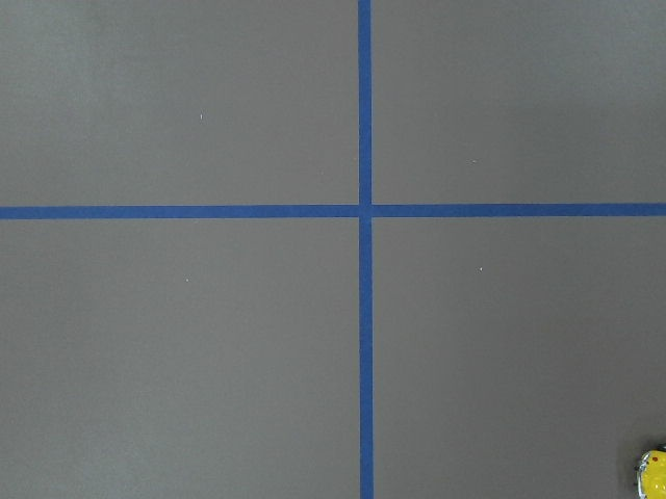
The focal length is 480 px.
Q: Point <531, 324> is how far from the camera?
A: 37.1 centimetres
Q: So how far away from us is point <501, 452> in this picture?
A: 36.9 centimetres
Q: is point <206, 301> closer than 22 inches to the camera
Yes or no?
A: yes
